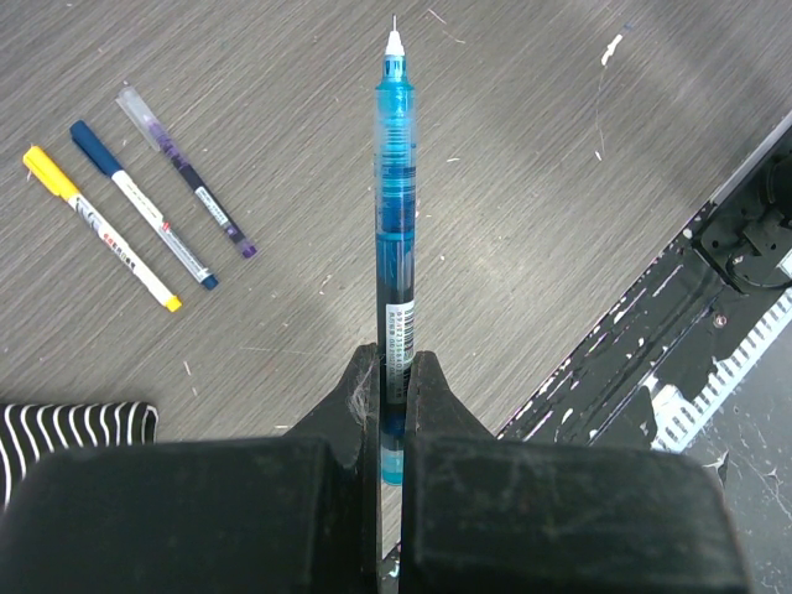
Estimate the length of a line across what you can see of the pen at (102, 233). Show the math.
Real size: about 14.0 cm
Edge pixels: (27, 151), (173, 311)
Apparent size = sqrt((173 - 27)^2 + (311 - 151)^2) = 217 px
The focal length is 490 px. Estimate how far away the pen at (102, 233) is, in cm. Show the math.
Depth = focal length * real size / apparent size = 490 * 14.0 / 217 = 31.6 cm
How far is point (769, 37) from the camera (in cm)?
42.8
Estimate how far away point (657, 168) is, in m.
0.405
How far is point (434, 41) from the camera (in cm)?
37.5
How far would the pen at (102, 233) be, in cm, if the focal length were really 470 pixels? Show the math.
Depth = focal length * real size / apparent size = 470 * 14.0 / 217 = 30.3 cm
